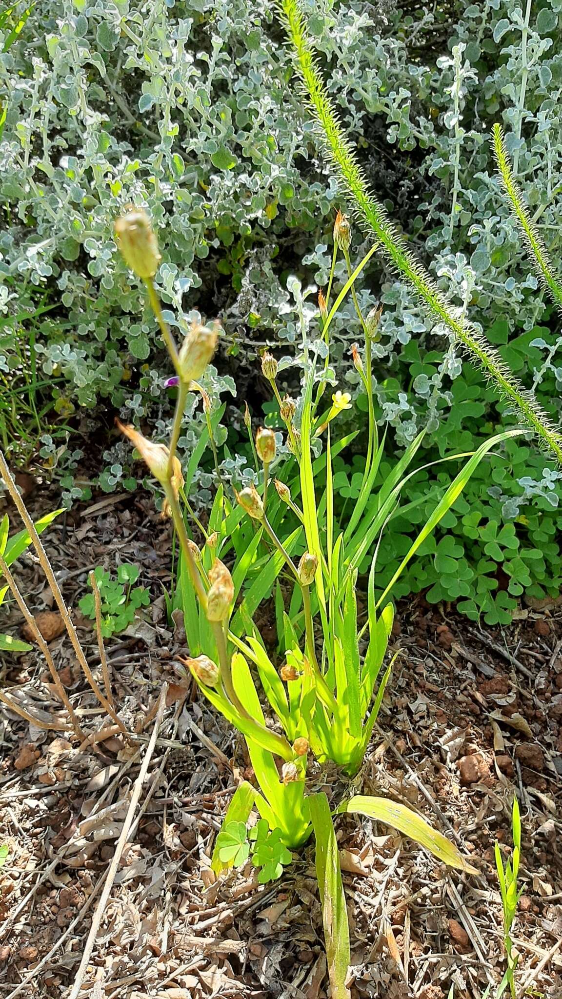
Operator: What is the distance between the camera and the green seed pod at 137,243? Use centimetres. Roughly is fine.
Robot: 29 centimetres from the camera.
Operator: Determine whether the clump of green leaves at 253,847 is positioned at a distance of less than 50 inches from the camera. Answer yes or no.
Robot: yes
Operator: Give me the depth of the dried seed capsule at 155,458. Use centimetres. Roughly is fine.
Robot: 32 centimetres or so.
